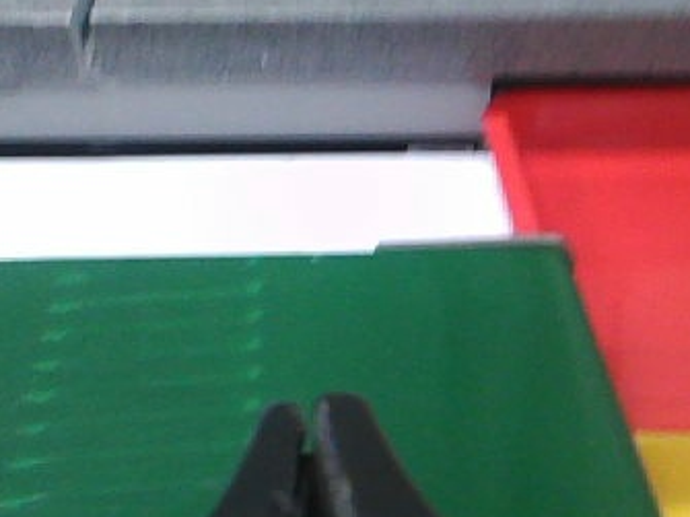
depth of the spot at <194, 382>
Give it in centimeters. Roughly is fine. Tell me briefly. Roughly 35 cm.
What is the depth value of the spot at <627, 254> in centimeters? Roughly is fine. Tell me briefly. Depth: 52 cm.
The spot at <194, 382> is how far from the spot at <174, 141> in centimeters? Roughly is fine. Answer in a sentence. I get 26 cm.
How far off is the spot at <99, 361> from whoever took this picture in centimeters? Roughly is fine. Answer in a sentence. That's 36 cm.
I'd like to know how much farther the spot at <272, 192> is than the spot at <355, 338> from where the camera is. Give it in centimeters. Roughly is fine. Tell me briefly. 19 cm.
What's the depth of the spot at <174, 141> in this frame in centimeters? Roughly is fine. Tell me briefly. 58 cm from the camera.
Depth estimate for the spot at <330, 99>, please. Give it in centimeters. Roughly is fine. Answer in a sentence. I'd say 56 cm.
